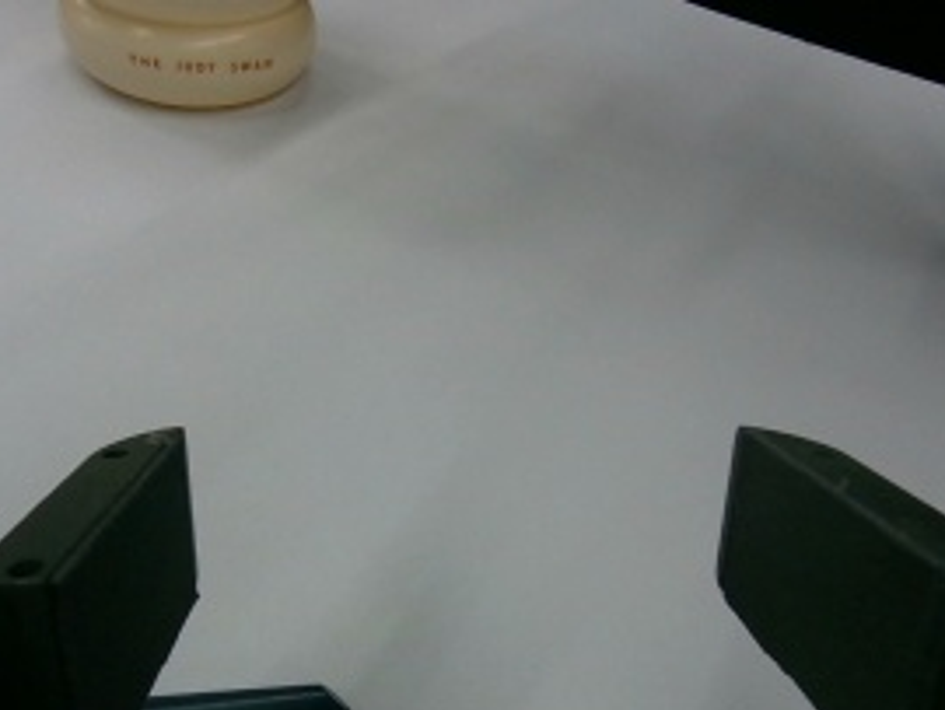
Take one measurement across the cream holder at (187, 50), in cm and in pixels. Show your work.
Physical span ≈ 9.0 cm
Edges: (75, 55), (309, 55)
Span in the image = 309 − 75 = 234 px
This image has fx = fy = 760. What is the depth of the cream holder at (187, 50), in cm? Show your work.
Depth = focal length × physical span / span in the image = 760 × 9.0 / 234 = 29.2 cm
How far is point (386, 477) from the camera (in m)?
0.20
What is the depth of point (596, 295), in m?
0.26
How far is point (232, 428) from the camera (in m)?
0.20
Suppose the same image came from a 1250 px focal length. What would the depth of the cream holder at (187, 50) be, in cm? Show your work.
Depth = focal length × physical span / span in the image = 1250 × 9.0 / 234 = 48.1 cm
